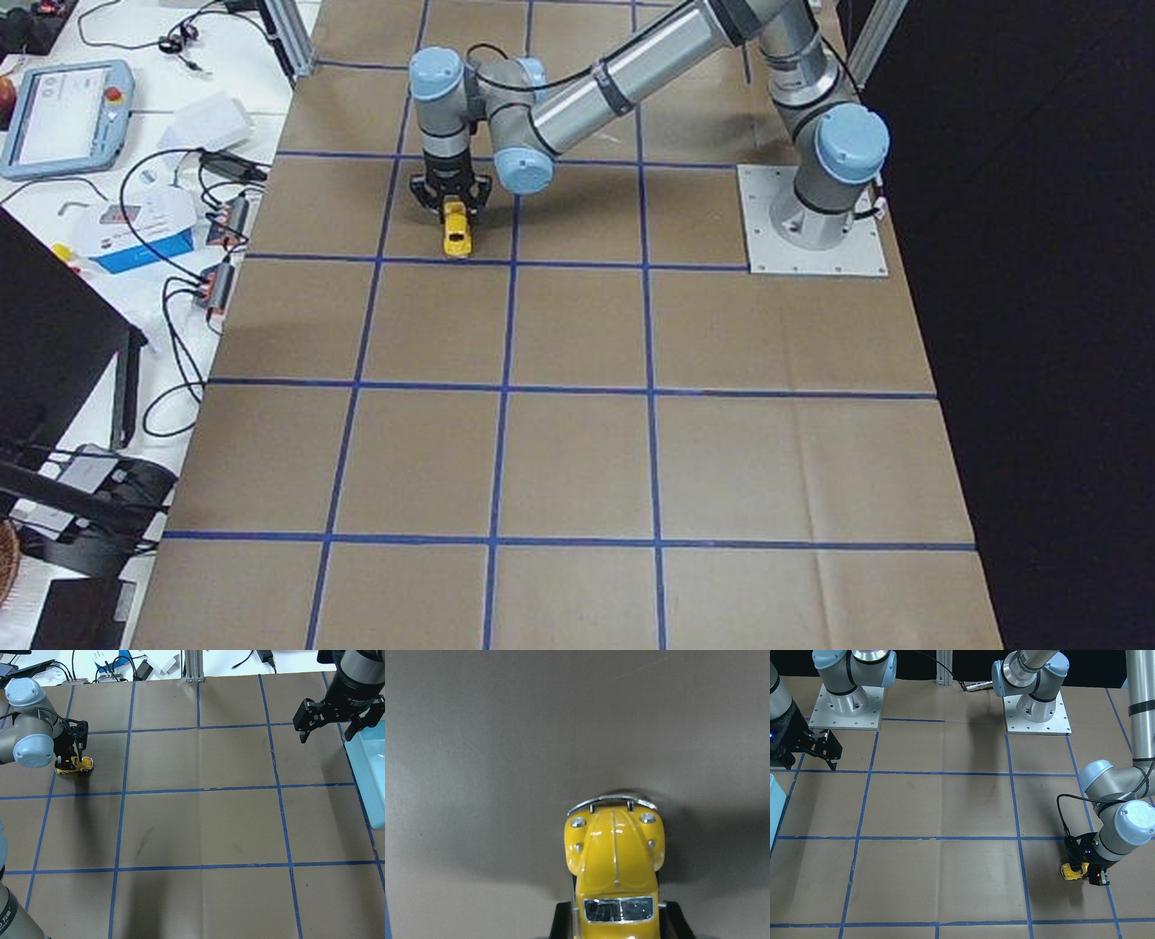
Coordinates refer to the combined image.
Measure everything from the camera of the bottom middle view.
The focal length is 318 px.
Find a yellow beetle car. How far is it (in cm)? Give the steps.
Location: (615, 869)
Endpoints: (574, 883), (658, 883)
Size in the image = 658 − 574 = 84 px
Physical size ≈ 3.6 cm
Distance from the camera = focal length × physical size ÷ size in the image = 318 × 3.6 ÷ 84 = 13.6 cm
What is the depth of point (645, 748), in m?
0.159
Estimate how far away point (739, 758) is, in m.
0.159
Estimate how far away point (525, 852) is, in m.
0.174
